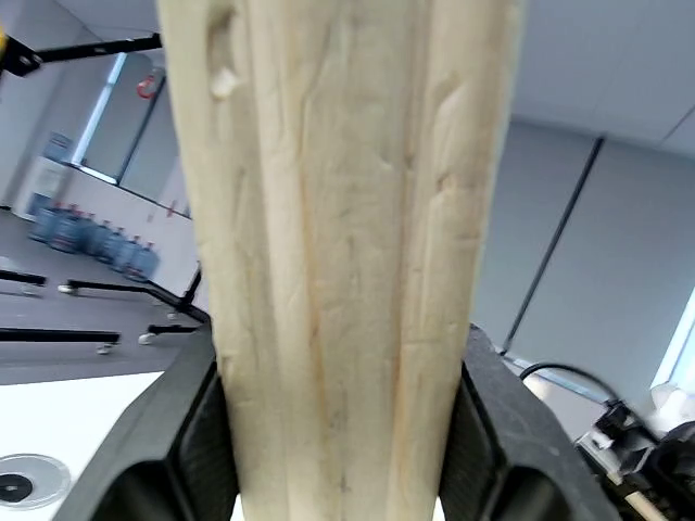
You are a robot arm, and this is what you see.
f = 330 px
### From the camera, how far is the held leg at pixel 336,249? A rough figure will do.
approx. 2 inches

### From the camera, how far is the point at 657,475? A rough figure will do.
approx. 7 inches

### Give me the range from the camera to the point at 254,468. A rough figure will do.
approx. 3 inches

